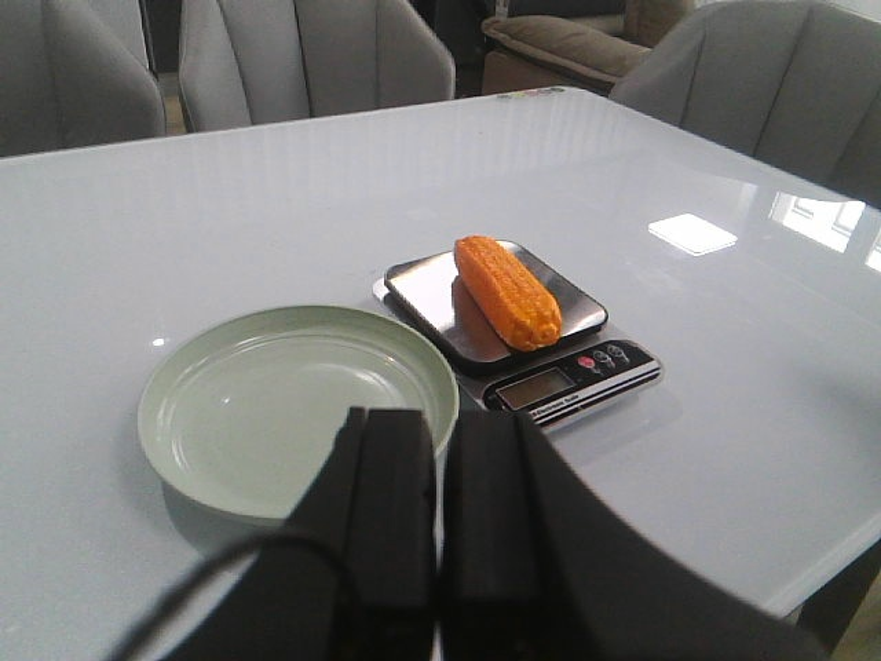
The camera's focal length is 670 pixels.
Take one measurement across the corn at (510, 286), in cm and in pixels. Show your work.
Actual size ≈ 4.5 cm
Edge pixels: (483, 312), (527, 271)
Size in the image = √((527 − 483)² + (312 − 271)²) = 60 px
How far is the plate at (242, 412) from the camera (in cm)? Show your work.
Actual size ≈ 19.3 cm
Edge pixels: (152, 463), (431, 345)
Size in the image = √((431 − 152)² + (463 − 345)²) = 303 px
Distance from the camera = focal length × actual size / size in the image = 670 × 19.3 / 303 = 42.7 cm
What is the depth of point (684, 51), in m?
1.106
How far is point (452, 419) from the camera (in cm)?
42.1
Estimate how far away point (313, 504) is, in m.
0.086
